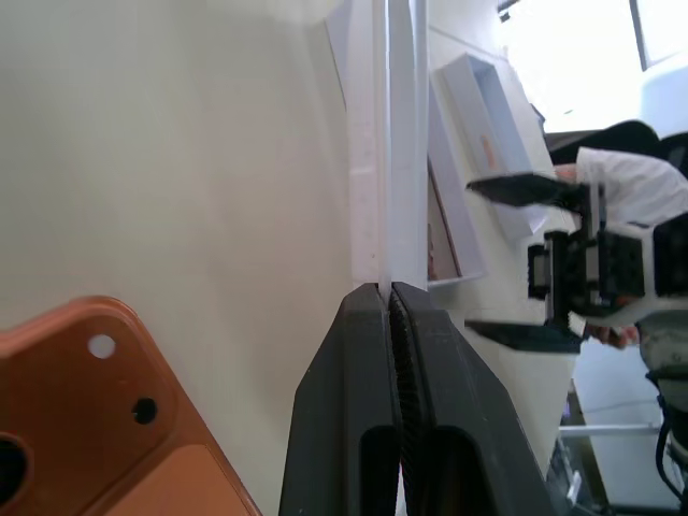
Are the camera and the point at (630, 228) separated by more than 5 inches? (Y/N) Y
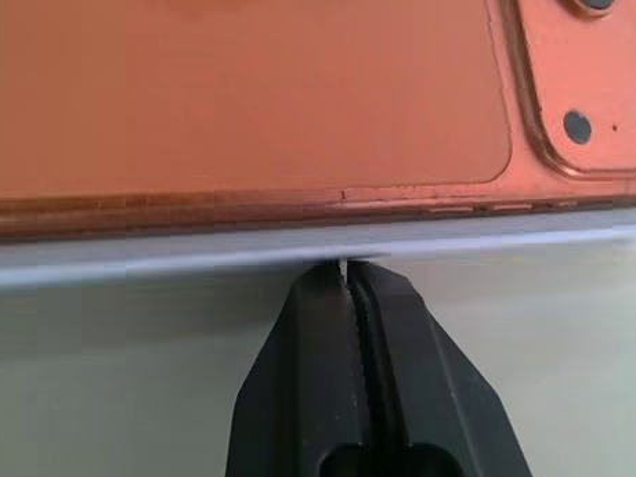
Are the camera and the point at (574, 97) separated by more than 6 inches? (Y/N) N
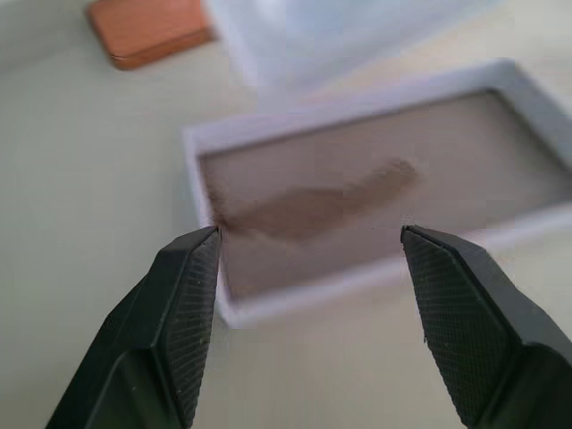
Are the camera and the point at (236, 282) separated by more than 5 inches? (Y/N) Y
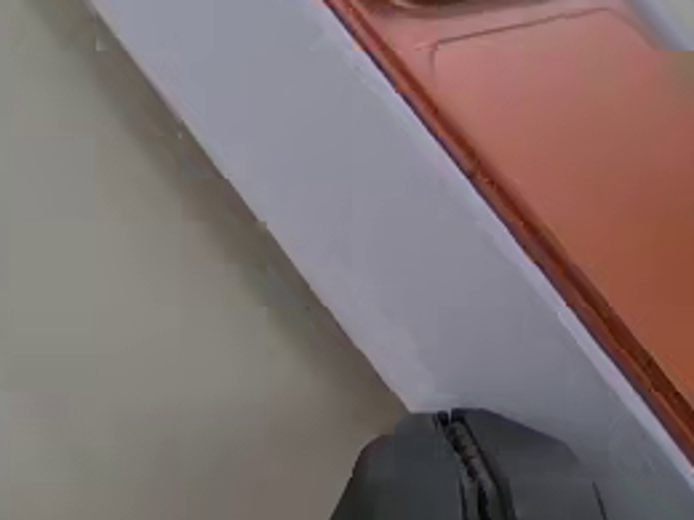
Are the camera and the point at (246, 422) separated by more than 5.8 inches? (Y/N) N
